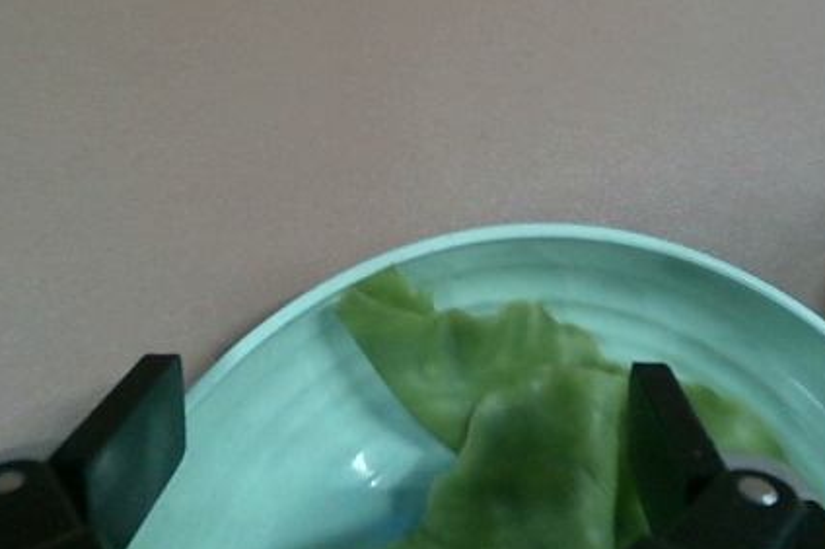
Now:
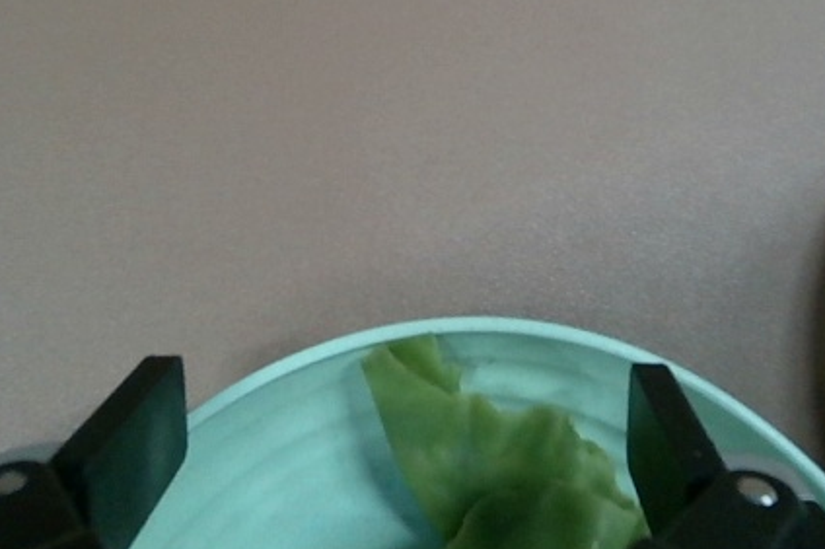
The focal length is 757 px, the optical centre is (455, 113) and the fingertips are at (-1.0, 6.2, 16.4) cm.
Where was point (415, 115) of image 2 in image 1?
[469, 91]
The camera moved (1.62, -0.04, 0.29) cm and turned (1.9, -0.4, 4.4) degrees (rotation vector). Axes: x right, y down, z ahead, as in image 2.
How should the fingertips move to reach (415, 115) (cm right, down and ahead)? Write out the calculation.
Match in image 1: (469, 91)
Lens distortion: small
Corrected for the turn = (469, 91) rotated by (-1.9, 0.4, -4.4) degrees = (474, 115)
Parallax in x = 474 - 415 = 59 px
Pixels from centre = 474 - 455 = 19 px
Depth = (focal length * move right - pixels from centre * move ahead) / parallax = (757 * 1.62 - 19 * 0.29) / 59 = (1226.34 - 5.51) / 59 = 1220.83 / 59 = 20.7 cm
Right of the camera = (x - centre x) * depth / focal length = (415 - 455) * 20.7 / 757 = -1.1 cm
Down from the camera = (y - centre y) * depth / focal length = (115 - 113) * 20.7 / 757 = 0.1 cm
From the fingertips = (right, down, depth) - fingertips = (-1.1, 0.1, 20.7) - (-1.0, 6.2, 16.4) = (-0.1, -6.1, 4.3) cm
Would closing now pinch that exact spot? no
